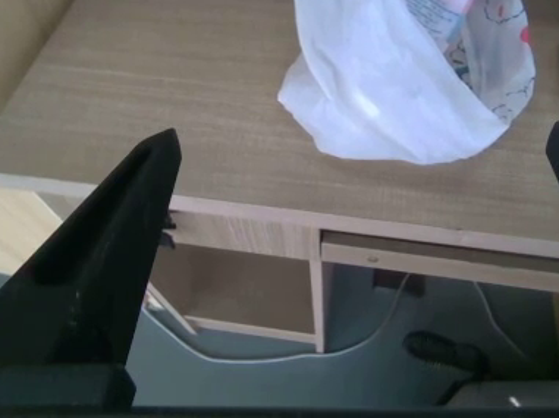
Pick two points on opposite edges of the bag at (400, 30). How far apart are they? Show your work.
Physical span: about 21.1 cm
Endpoints: (295, 16), (529, 48)
Span in the image = sqrt((529 - 295)^2 + (48 - 16)^2) = 236 px
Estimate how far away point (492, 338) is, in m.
0.993
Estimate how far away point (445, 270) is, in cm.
48.9
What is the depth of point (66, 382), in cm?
6.5
